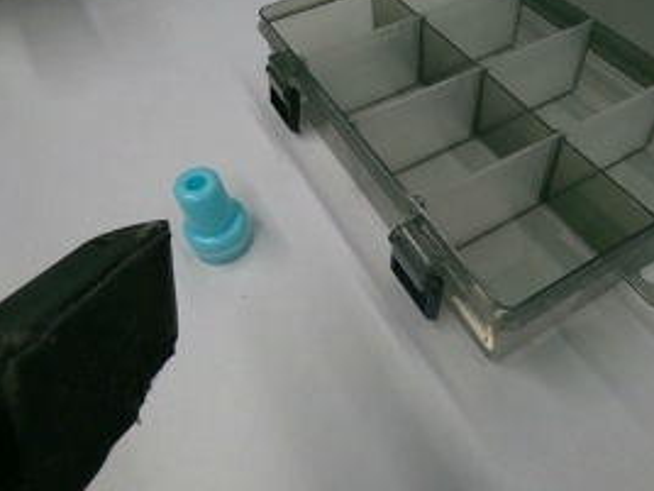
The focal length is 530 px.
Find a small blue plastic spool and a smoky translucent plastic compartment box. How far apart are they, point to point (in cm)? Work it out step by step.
Small blue plastic spool: pixel (218, 225), depth ≈ 20.7 cm
Smoky translucent plastic compartment box: pixel (555, 89), depth ≈ 26.4 cm
Difference across the image ≈ 16.4 cm
Depth difference = 26.4 - 20.7 = 5.7 cm
Straight-line distance = sqrt(difference across the image^2 + depth difference^2) = sqrt(16.4^2 + 5.7^2) = 17.4 cm
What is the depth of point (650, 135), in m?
0.24
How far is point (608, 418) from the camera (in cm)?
17.3
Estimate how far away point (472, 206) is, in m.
0.20
